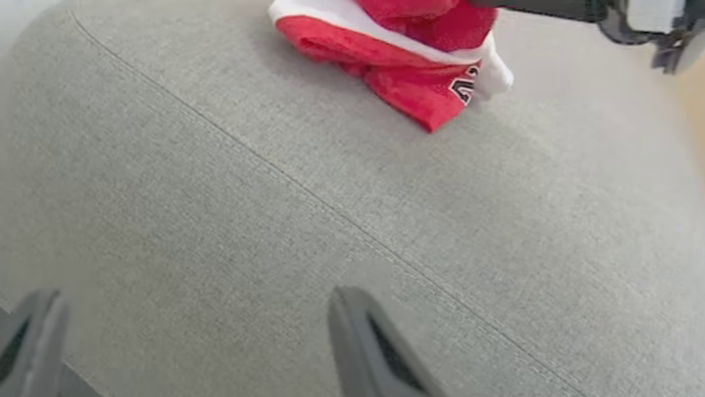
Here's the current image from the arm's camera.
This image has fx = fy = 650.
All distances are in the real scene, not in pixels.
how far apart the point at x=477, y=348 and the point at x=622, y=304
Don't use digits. ten centimetres
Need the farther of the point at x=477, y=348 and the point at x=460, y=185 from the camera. the point at x=460, y=185
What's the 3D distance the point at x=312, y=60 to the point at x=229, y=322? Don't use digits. nineteen centimetres
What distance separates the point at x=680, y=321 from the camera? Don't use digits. forty-three centimetres
